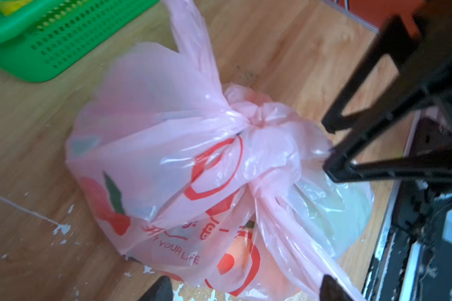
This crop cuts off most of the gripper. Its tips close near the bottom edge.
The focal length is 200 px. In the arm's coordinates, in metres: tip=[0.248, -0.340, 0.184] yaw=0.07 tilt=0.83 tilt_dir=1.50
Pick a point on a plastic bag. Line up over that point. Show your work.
Plastic bag: pixel (214, 198)
Where the gripper would land: (225, 269)
Gap right in the picture ≈ -0.014 m
Gap up in the picture ≈ 0.047 m
Picture right, in the arm's axes = (cos(yaw), sin(yaw)) = (cos(0.07), sin(0.07)) = (0.998, 0.070)
Picture up, in the arm's axes = (-sin(yaw), cos(yaw)) = (-0.070, 0.998)
Move = gap right × picture right + gap up × picture up = -0.014 × (0.998, 0.070) + 0.047 × (-0.070, 0.998) = (-0.017, 0.046) m
Target = tip + move = (0.248, -0.340) + (-0.017, 0.046) = (0.231, -0.294) m
Length of the move = √((-0.017)² + 0.046²) = 0.049 m
Lined up to begin with (within 0.02 m)? 0.049 ≥ 0.02, so no
